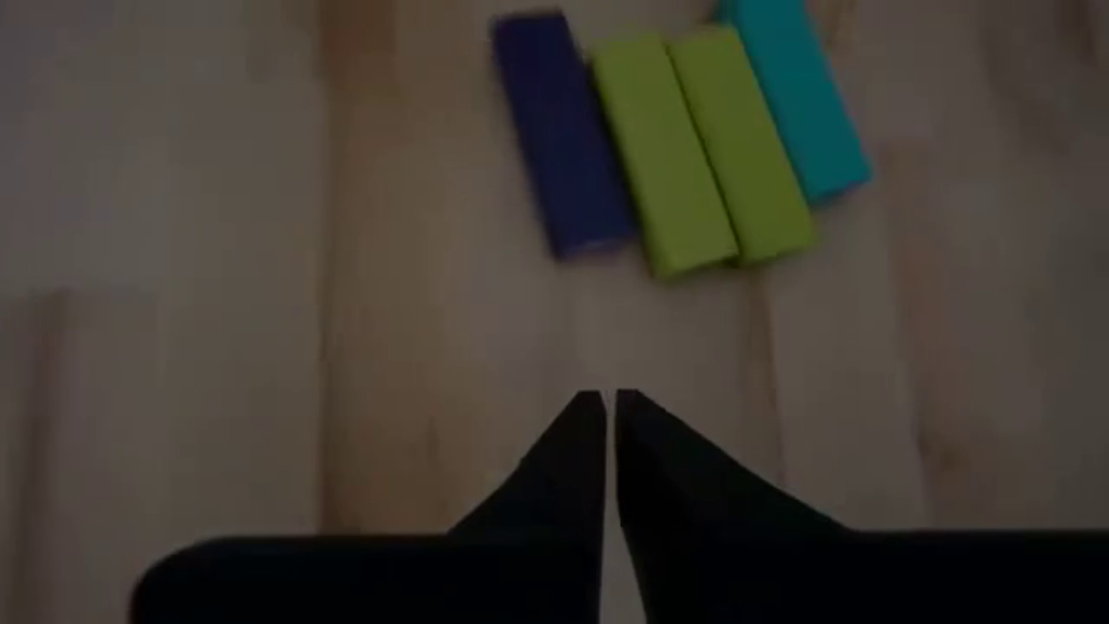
true length of the lime green block located at (683, 214): 0.076 m
the lime green block located at (683, 214) grasp width: 0.025 m
